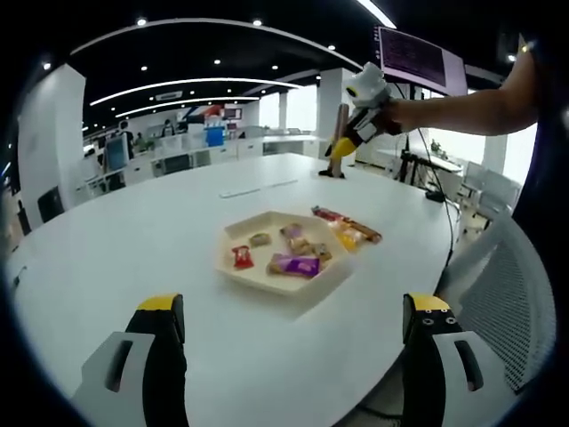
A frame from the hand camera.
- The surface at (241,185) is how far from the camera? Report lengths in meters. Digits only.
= 0.681
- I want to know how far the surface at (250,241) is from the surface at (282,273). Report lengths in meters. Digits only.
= 0.098
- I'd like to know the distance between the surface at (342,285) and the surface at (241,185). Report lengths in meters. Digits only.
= 0.541
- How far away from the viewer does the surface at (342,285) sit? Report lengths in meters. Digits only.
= 0.262
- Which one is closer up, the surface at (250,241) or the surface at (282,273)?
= surface at (282,273)
